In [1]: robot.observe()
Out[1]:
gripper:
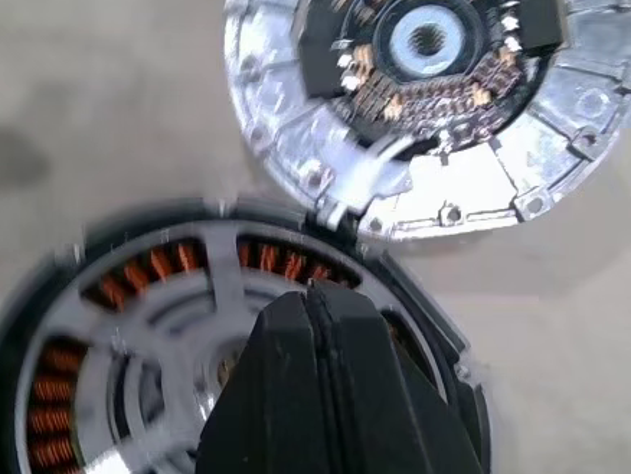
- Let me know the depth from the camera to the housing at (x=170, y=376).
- I'd estimate 10.8 cm.
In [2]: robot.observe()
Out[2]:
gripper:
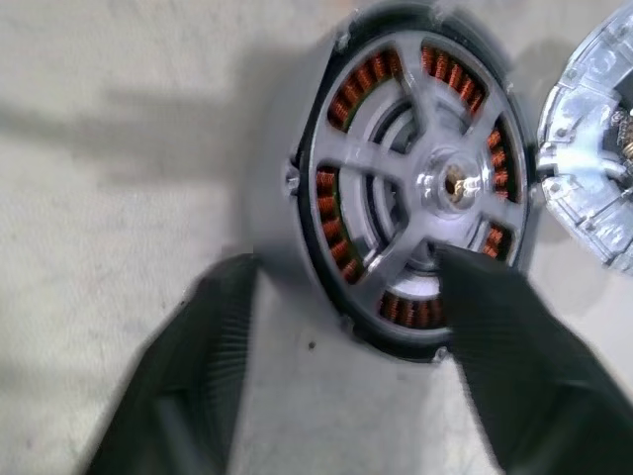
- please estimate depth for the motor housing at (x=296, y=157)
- It's about 9.1 cm away.
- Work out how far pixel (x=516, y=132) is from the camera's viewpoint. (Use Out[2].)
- It's 12.4 cm away.
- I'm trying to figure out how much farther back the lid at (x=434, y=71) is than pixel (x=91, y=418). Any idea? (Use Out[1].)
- I'd say 3.7 cm.
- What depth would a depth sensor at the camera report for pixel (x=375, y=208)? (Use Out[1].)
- It's roughly 13.2 cm from the lens.
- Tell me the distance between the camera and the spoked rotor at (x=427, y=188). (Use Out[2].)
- I'd say 10.6 cm.
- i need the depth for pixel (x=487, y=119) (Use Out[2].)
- About 11.8 cm.
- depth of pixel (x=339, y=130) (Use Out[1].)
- Roughly 13.5 cm from the viewpoint.
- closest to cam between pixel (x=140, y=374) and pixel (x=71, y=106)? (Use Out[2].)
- Closer: pixel (x=140, y=374)
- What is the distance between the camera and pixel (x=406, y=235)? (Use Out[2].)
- About 10.6 cm.
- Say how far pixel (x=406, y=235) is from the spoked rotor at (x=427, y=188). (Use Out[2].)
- Around 1.4 cm, point to point.
